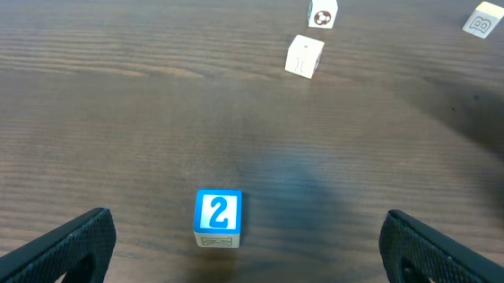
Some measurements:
<question>To slide the block at pixel x=218, y=201 horizontally in the image until it touches the cube at pixel x=324, y=6, which way does the block at pixel x=218, y=201 move, left or right?</question>
<answer>Right.</answer>
<question>In a pixel editor, which arrow, left or right, would you hold to drag a marker placed on the cube at pixel x=324, y=6 over to the block at pixel x=218, y=201?</question>
<answer>Left.</answer>
<question>If the cube at pixel x=324, y=6 and the block at pixel x=218, y=201 were towed in a line straight toward the camera, would the cube at pixel x=324, y=6 be in front?</question>
<answer>No.</answer>
